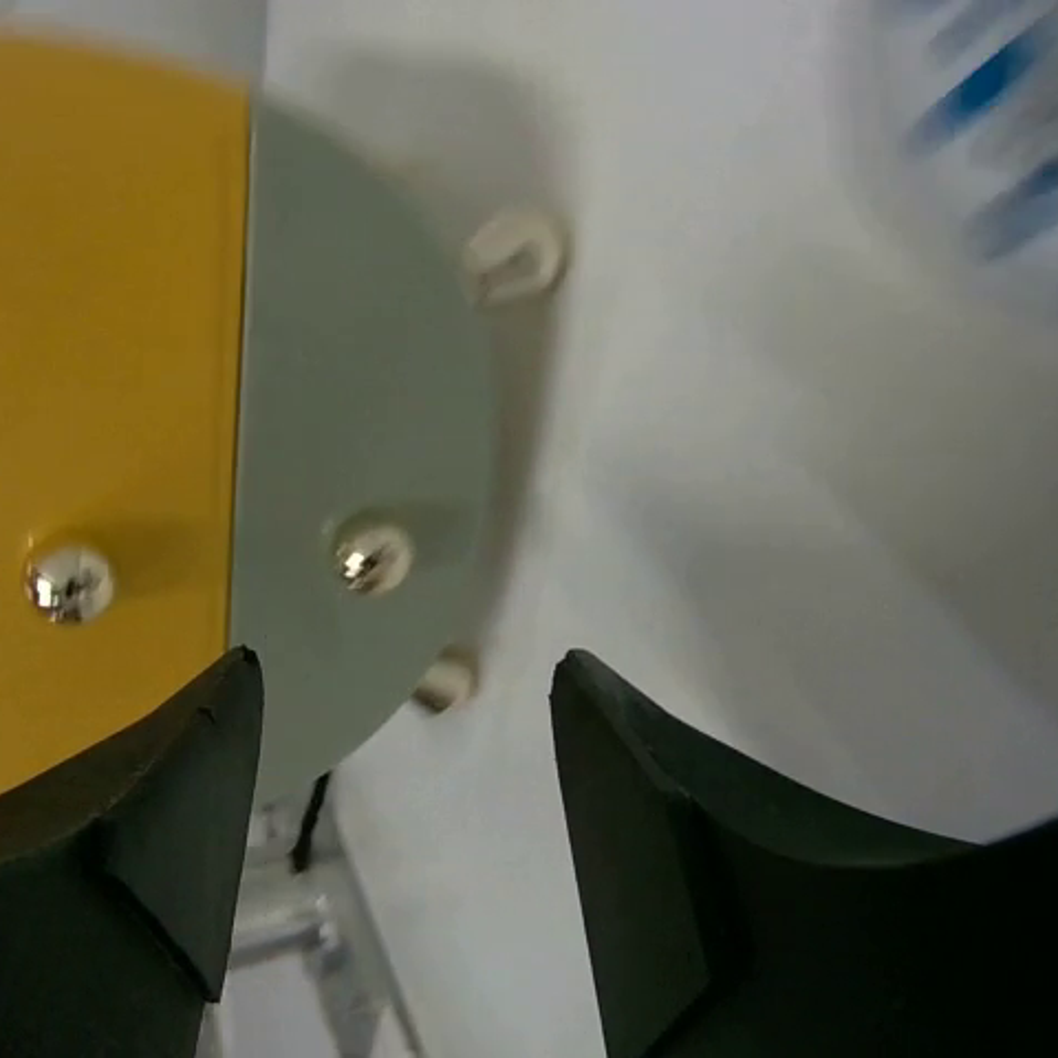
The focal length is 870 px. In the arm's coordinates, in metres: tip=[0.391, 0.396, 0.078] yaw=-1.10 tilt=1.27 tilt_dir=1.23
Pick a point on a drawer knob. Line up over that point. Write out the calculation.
Drawer knob: at (67, 578)
Where the gripper would land: (781, 624)
Gap right in the image: about -0.084 m
Gap up in the image: about 0.009 m
Image right, in the arm's axes = (cos(yaw), sin(yaw)) = (cos(-1.10), sin(-1.10)) = (0.454, -0.891)
Image up, in the arm's axes = (-sin(yaw), cos(yaw)) = (0.891, 0.454)
Move = gap right * image right + gap up * image up = -0.084 * (0.454, -0.891) + 0.009 * (0.891, 0.454) = (-0.030, 0.079) m
Goal = tip + move = (0.391, 0.396) + (-0.030, 0.079) = (0.361, 0.475) m
Distance to move = sqrt((-0.030)^2 + 0.079^2) = 0.085 m
Lined up before moving (within 0.02 m)? 0.085 >= 0.02, so no
